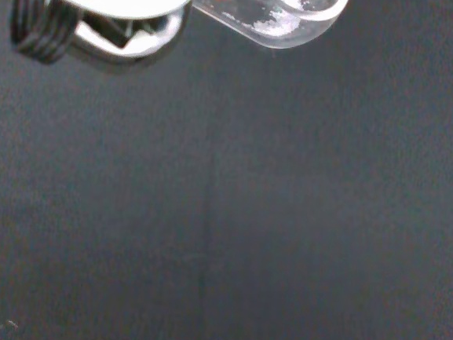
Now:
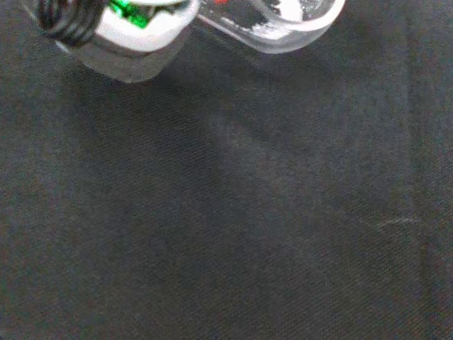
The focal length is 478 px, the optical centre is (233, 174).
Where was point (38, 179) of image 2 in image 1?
[31, 244]
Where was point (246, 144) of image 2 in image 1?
[127, 222]
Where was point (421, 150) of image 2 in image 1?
[214, 221]
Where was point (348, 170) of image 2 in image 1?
[176, 233]
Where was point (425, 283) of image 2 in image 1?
[207, 283]
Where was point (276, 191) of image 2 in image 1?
[140, 245]
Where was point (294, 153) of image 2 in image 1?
[150, 226]
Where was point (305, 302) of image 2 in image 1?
[149, 293]
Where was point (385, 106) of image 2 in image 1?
[198, 200]
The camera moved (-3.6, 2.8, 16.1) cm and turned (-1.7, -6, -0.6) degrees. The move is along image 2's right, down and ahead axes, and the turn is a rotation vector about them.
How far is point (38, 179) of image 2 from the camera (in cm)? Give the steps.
In image 1: (31, 244)
Lens distortion: small
With the camera's turn undone = (31, 244) rotated by (1.7, 6, 0.6) degrees = (88, 225)
Parallax in x = 88 − 38 = 50 px
Pixels from centre = 88 − 233 = -145 px
Depth = (focal length × move right − pixels from centre × move ahead) ÷ parallax = (478 × (-3.6) − (-145) × 16.1) ÷ 50 = (-1720.8 − (-2334.5)) ÷ 50 = 613.7 ÷ 50 = 12.3 cm
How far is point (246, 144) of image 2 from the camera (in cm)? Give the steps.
In image 1: (127, 222)
Lens distortion: small
With the camera's turn undone = (127, 222) rotated by (1.7, 6, 0.6) degrees = (178, 206)
Parallax in x = 178 − 246 = -68 px
Pixels from centre = 178 − 233 = -55 px
Depth = (focal length × move right − pixels from centre × move ahead) ÷ parallax = (478 × (-3.6) − (-55) × 16.1) ÷ (-68) = (-1720.8 − (-885.5)) ÷ (-68) = -835.3 ÷ (-68) = 12.3 cm
